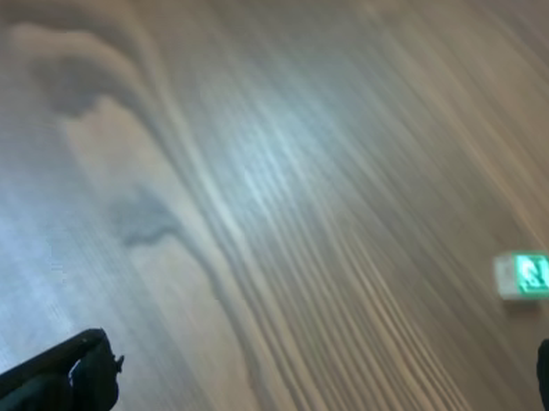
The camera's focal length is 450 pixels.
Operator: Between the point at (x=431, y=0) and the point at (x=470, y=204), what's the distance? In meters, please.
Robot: About 0.203 meters apart.
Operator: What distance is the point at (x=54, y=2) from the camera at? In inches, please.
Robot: About 16.2 inches.
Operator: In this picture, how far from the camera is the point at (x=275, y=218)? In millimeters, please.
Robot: About 353 millimeters.
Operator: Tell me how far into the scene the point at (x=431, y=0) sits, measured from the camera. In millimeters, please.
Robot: Maybe 409 millimeters.
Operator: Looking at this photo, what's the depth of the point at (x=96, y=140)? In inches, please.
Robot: Roughly 14.7 inches from the viewpoint.
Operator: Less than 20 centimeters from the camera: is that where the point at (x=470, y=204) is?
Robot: No
